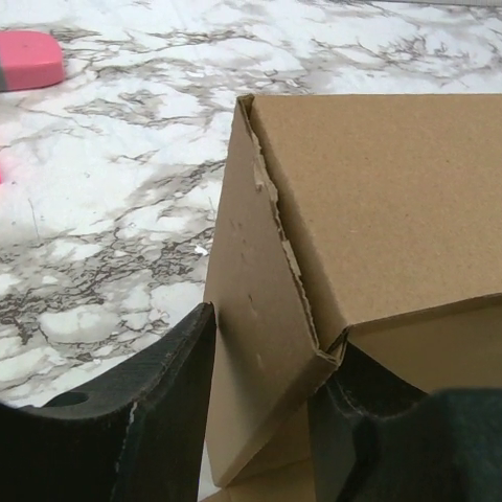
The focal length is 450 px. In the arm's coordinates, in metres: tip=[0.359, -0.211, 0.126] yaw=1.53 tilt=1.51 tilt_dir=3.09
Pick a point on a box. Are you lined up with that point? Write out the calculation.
Box: at (446, 225)
Going straight down, the gripper lands at: (257, 313)
Gap right in the image ≈ 0.023 m
Gap up in the image ≈ -0.016 m (measured parallel to the ground, though from here the point appears above the landing spot)
Image right, in the arm's axes = (cos(yaw), sin(yaw)) = (cos(1.53), sin(1.53)) = (0.041, 0.999)
Image up, in the arm's axes = (-sin(yaw), cos(yaw)) = (-0.999, 0.041)
Move = gap right × image right + gap up × image up = 0.023 × (0.041, 0.999) + (-0.016) × (-0.999, 0.041) = (0.017, 0.022) m
Target = tip + move = (0.359, -0.211) + (0.017, 0.022) = (0.376, -0.189) m
Distance to move = √(0.017² + 0.022²) = 0.028 m
Lined up (within 0.02 m)? 0.028 ≥ 0.02, so no
